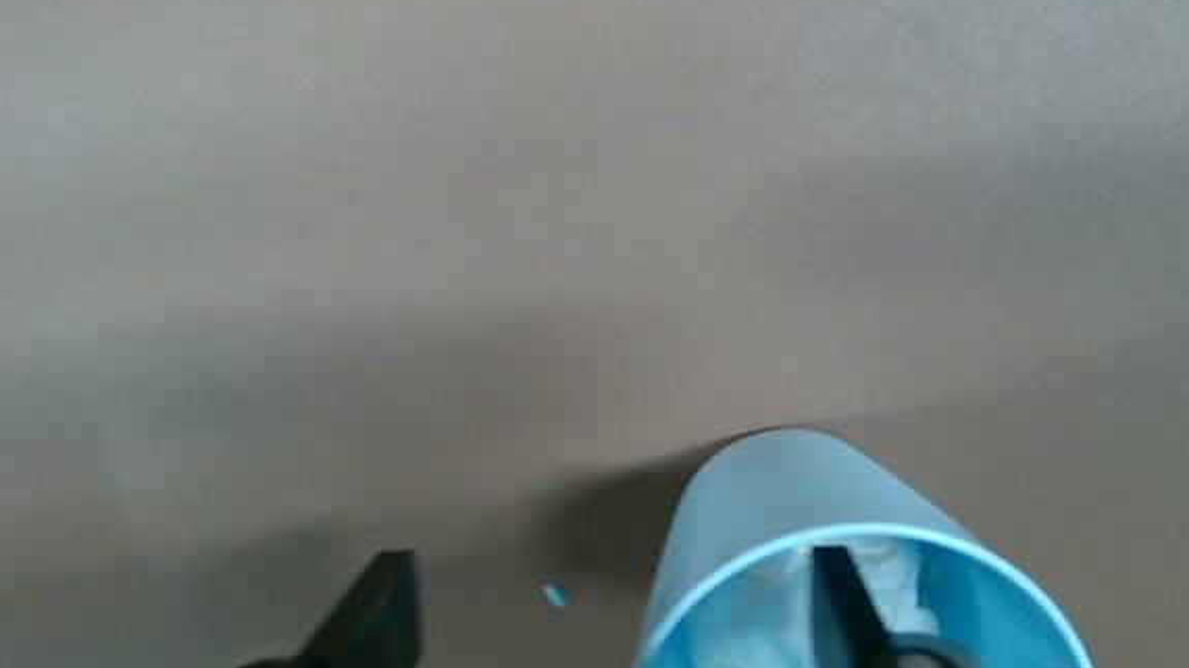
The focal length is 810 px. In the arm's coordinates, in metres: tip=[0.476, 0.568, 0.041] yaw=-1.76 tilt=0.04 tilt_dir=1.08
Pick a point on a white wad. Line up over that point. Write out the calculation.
White wad: pixel (759, 644)
Where the gripper would land: (629, 501)
Offset right in the image ~ 0.030 m
Offset up in the image ~ -0.022 m
Image right, in the arm's axes = (cos(yaw), sin(yaw)) = (cos(-1.76), sin(-1.76)) = (-0.188, -0.982)
Image up, in the arm's axes = (-sin(yaw), cos(yaw)) = (0.982, -0.188)
Move = offset right * image right + offset up * image up = 0.030 * (-0.188, -0.982) + (-0.022) * (0.982, -0.188) = (-0.027, -0.025) m
Goal = tip + move = (0.476, 0.568) + (-0.027, -0.025) = (0.449, 0.543) m
Length of the move = sqrt((-0.027)**2 + (-0.025)**2) = 0.037 m
Lined up before the move (within 0.02 m)? 0.037 >= 0.02, so no
